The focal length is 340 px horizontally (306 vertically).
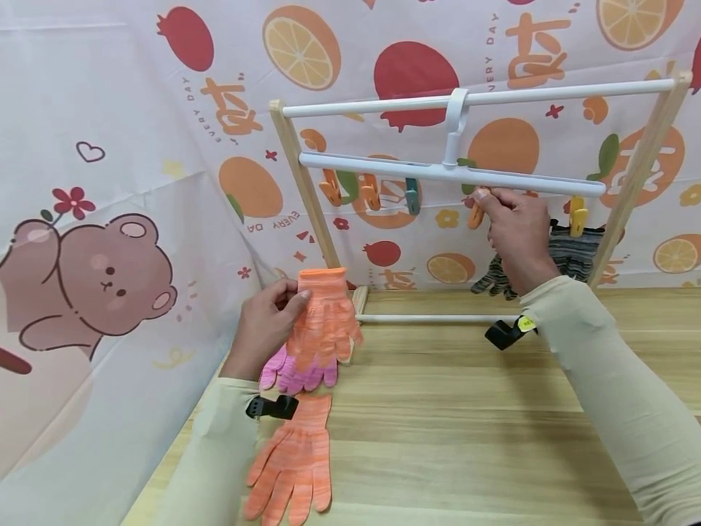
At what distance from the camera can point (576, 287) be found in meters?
0.307

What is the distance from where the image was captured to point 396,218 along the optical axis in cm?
62.1

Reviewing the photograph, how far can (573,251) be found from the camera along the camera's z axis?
1.439ft

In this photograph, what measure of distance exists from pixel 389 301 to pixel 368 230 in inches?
7.82

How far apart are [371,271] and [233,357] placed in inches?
15.13

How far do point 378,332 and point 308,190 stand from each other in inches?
13.18

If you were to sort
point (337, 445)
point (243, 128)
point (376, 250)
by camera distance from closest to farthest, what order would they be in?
point (337, 445)
point (243, 128)
point (376, 250)

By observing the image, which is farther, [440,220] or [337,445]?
[440,220]

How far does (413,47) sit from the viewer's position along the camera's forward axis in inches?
16.87

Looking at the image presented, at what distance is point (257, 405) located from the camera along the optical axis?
15.72 inches

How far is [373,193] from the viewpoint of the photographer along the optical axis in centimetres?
45.2

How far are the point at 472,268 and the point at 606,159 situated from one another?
32.0cm

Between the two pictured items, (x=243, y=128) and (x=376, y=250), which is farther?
(x=376, y=250)

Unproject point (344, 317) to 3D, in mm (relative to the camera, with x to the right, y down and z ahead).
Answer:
(-8, 90, 524)

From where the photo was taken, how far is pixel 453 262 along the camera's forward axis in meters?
0.685

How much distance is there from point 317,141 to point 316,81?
89mm

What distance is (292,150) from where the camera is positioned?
43.5 centimetres

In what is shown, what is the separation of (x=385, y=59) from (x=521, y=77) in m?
0.183

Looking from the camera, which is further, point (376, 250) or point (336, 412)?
point (376, 250)

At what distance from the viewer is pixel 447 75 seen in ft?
1.448

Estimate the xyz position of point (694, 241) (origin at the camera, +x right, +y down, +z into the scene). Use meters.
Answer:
(0.648, -0.045, 0.566)

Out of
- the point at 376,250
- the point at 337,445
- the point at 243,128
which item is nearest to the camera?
the point at 337,445

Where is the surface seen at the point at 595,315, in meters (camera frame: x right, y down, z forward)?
(0.228, 0.055, 0.292)
